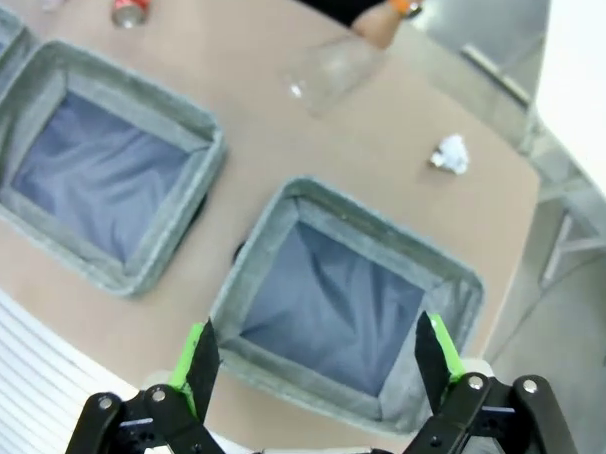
<question>What's the camera's distance to the surface at <285, 299>? Answer in m.</question>
<answer>0.437 m.</answer>
<question>How far is the surface at <103, 335> from the surface at <12, 180>? Answer in m.</question>
<answer>0.245 m.</answer>
<question>Distance of the surface at <166, 162> from the lens? Answer in m.</question>
<answer>0.431 m.</answer>
<question>Tell me the distance from the camera to the surface at <483, 267>. Answer in m.</question>
<answer>0.516 m.</answer>
